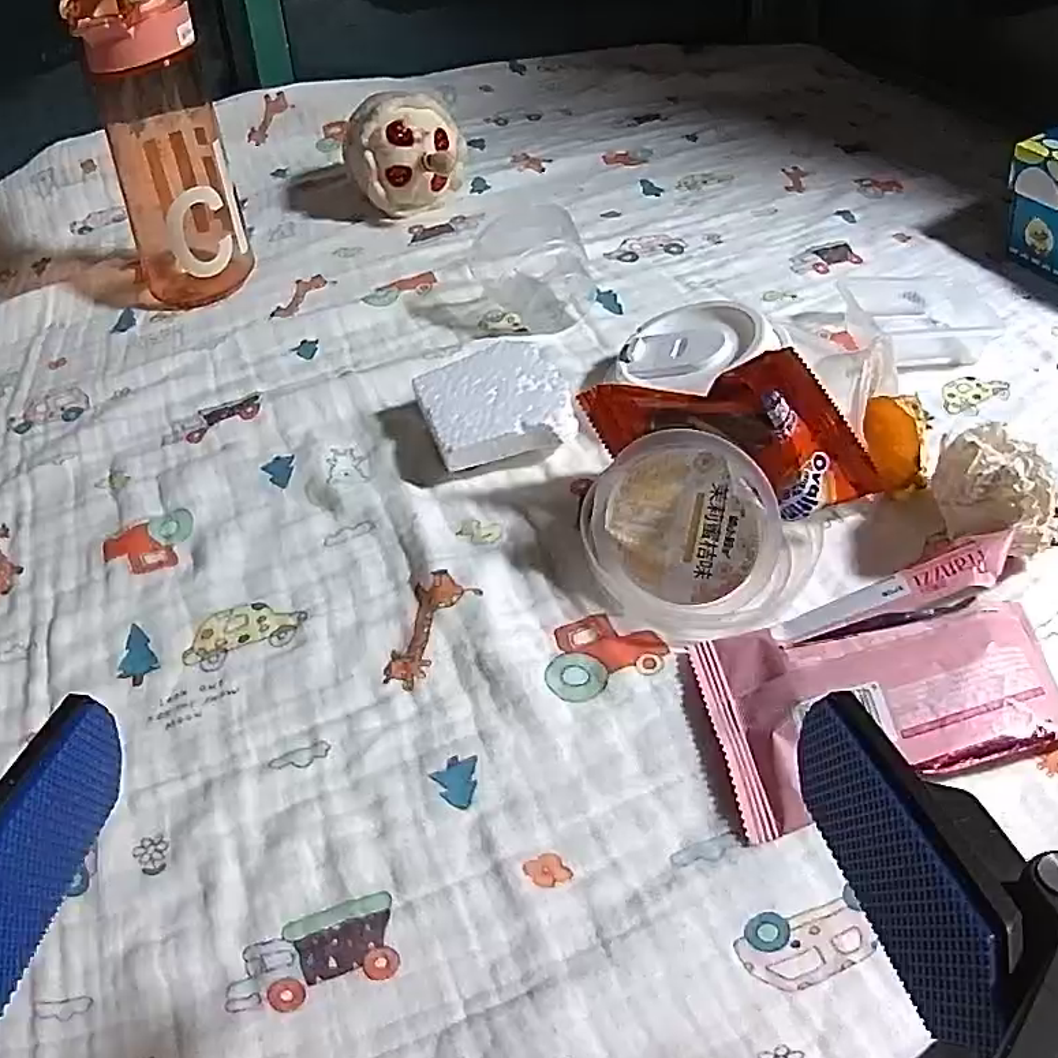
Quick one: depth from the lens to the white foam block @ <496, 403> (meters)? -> 0.369 m.
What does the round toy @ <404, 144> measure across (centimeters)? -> 8.2 cm.
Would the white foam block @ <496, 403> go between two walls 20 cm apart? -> Yes.
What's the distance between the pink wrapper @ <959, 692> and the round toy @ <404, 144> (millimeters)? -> 466 mm.
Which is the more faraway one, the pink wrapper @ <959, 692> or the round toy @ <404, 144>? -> The round toy.
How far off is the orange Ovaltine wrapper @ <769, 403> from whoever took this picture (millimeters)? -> 269 mm.
